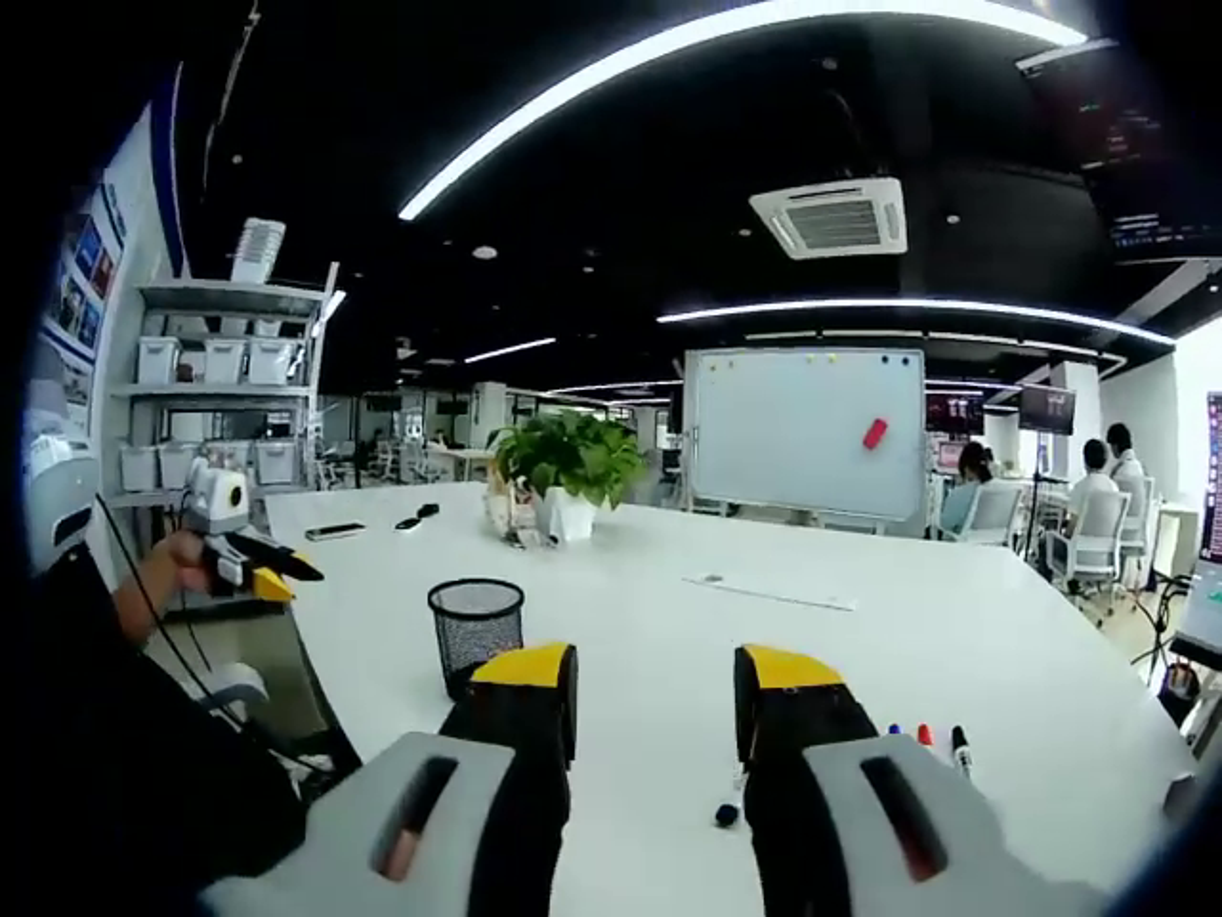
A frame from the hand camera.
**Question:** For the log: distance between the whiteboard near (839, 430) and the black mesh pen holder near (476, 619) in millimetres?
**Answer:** 1338 millimetres.

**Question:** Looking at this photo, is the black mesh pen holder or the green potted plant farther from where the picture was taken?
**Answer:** The green potted plant.

